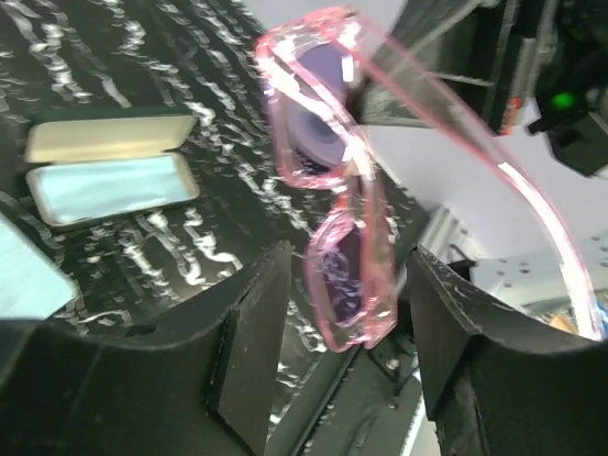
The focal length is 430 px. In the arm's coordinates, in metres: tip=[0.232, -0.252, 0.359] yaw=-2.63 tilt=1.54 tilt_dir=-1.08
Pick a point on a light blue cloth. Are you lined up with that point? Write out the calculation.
Light blue cloth: pixel (96, 189)
Going straight down, the gripper lands at: (100, 416)
Error right in the picture ≈ -0.080 m
Error up in the picture ≈ 0.204 m
Picture right, in the arm's axes = (cos(yaw), sin(yaw)) = (cos(-2.63), sin(-2.63)) = (-0.872, -0.490)
Picture up, in the arm's axes = (-sin(yaw), cos(yaw)) = (0.490, -0.872)
Move = error right × picture right + error up × picture up = -0.080 × (-0.872, -0.490) + 0.204 × (0.490, -0.872) = (0.170, -0.139) m
Target = tip + move = (0.232, -0.252) + (0.170, -0.139) = (0.402, -0.391) m
Length of the move = √(0.170² + (-0.139)²) = 0.220 m
Lined up (within 0.02 m)? 0.220 ≥ 0.02, so no
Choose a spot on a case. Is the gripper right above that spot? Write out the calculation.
Case: pixel (108, 164)
Going straight down, the gripper lands at: (100, 416)
Error right in the picture ≈ -0.081 m
Error up in the picture ≈ 0.238 m
Picture right, in the arm's axes = (cos(yaw), sin(yaw)) = (cos(-2.63), sin(-2.63)) = (-0.872, -0.490)
Picture up, in the arm's axes = (-sin(yaw), cos(yaw)) = (0.490, -0.872)
Move = error right × picture right + error up × picture up = -0.081 × (-0.872, -0.490) + 0.238 × (0.490, -0.872) = (0.187, -0.168) m
Target = tip + move = (0.232, -0.252) + (0.187, -0.168) = (0.419, -0.420) m
Length of the move = √(0.187² + (-0.168)²) = 0.251 m
Lined up (within 0.02 m)? 0.251 ≥ 0.02, so no
